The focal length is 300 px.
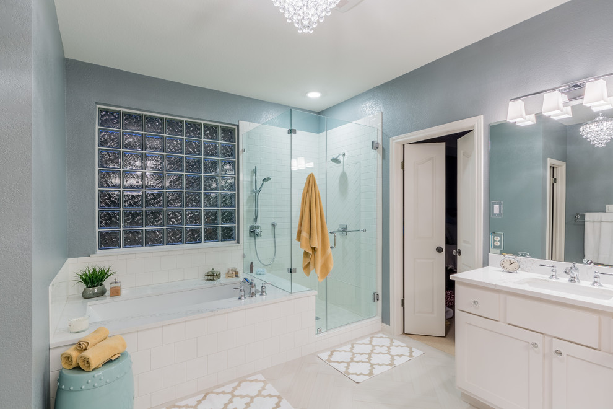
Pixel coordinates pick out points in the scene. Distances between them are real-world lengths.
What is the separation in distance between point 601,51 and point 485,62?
701 mm

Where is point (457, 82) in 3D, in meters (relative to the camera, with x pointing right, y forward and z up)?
(1.30, 2.59, 1.05)

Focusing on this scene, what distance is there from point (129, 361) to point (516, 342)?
2.26 m

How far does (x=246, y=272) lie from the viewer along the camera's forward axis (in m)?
3.49

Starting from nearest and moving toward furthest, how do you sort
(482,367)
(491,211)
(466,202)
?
(482,367) → (491,211) → (466,202)

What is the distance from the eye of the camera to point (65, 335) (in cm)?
189

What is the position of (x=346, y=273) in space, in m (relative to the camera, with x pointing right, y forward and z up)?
(0.42, 3.15, -0.72)

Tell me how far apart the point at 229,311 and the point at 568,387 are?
2133 millimetres

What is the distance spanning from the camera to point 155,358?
2.09 m

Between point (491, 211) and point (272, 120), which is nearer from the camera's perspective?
point (491, 211)

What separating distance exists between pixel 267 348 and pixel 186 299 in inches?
40.0

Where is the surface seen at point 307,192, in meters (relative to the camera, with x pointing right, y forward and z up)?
(0.01, 2.75, 0.11)

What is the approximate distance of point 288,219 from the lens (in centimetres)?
286

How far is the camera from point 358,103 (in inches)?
141

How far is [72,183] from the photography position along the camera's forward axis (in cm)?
271

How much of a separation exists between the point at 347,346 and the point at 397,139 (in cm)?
214

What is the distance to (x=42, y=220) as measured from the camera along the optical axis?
1527mm

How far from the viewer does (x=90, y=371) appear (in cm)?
159

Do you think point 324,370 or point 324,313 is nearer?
point 324,370

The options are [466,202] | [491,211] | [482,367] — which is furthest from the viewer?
[466,202]

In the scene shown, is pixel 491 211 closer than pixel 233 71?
Yes

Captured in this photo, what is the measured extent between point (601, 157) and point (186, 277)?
141 inches

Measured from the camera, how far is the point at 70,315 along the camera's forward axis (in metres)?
2.23
